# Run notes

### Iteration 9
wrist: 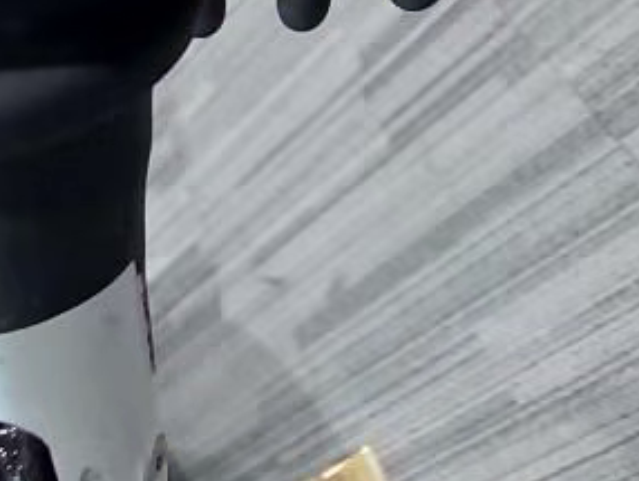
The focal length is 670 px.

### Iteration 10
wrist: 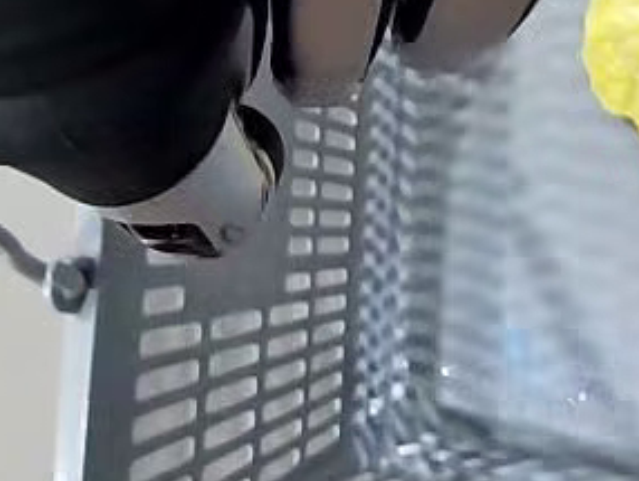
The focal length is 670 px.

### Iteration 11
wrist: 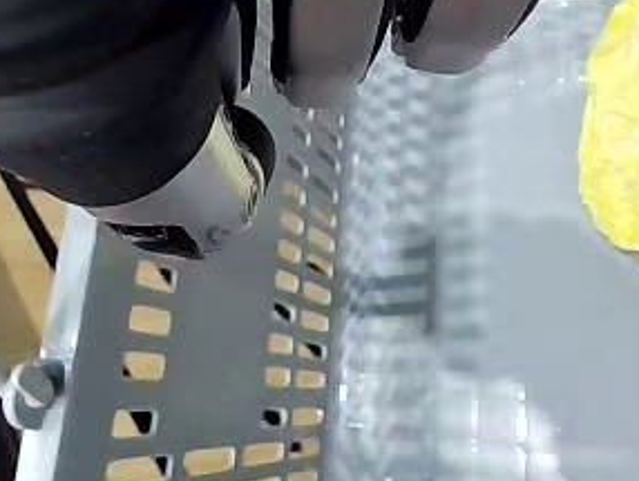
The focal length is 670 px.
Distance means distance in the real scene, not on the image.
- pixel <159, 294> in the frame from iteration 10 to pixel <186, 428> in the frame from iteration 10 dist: 0.058m.
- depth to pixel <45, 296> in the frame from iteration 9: 0.069m.
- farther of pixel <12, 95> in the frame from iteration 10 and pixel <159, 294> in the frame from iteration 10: Pixel <159, 294> in the frame from iteration 10.
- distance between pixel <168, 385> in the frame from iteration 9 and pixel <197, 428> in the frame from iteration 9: 0.090m.
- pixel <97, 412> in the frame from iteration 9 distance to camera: 0.083m.
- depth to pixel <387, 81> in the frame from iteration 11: 0.359m.
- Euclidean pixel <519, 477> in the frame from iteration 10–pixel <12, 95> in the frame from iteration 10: 0.317m.
